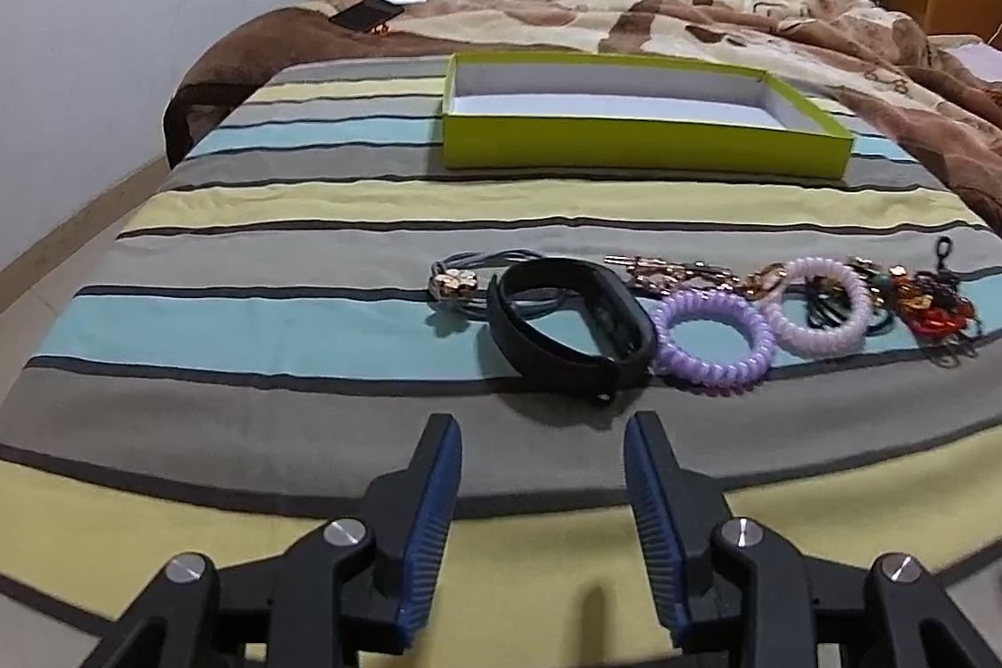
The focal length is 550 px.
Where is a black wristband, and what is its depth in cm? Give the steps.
Position in the image: (549, 364)
Edges: (487, 312), (656, 340)
Apparent span = √((656 − 487)² + (340 − 312)²) = 171 px
Real span ≈ 5.9 cm
Depth = focal length × real span ÷ apparent span = 550 × 5.9 ÷ 171 = 19.0 cm
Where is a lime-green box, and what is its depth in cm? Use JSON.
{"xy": [495, 131], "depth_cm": 30.4}
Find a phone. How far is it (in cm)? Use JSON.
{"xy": [362, 18], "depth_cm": 86.2}
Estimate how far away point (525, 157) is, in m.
0.32
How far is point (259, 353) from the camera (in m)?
0.19
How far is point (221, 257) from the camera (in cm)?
23.6
